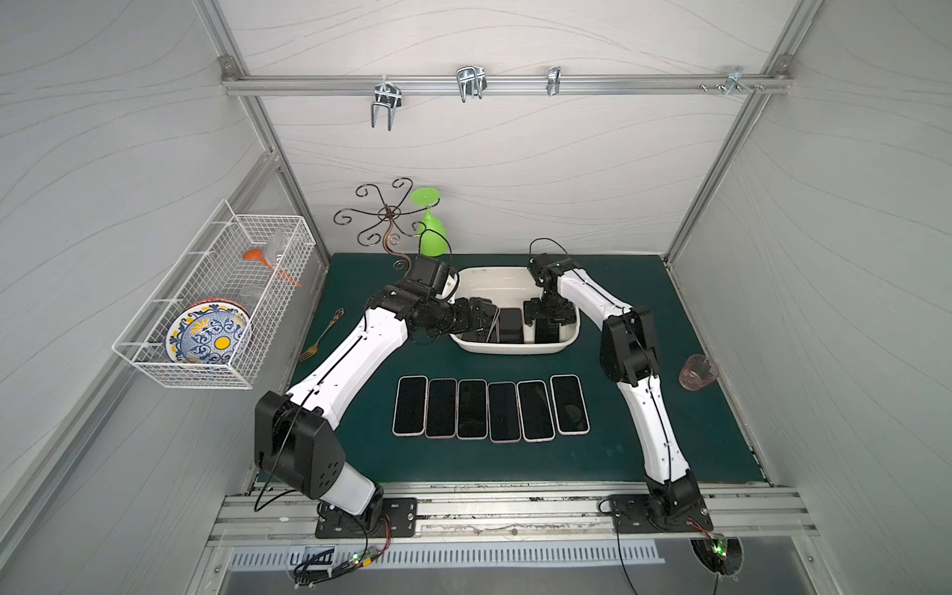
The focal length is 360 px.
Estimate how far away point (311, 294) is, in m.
1.189
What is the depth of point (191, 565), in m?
0.701
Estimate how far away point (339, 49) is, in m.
0.792
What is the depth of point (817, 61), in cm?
75.1
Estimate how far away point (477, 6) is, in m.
0.738
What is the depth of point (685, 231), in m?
1.162
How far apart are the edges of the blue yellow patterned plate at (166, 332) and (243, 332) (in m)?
0.104
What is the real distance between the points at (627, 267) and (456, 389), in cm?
70.3
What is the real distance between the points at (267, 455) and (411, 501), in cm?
41.2
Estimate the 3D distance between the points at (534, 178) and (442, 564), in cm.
94.4
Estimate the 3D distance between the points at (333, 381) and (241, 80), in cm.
75.4
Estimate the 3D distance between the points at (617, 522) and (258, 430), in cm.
69.2
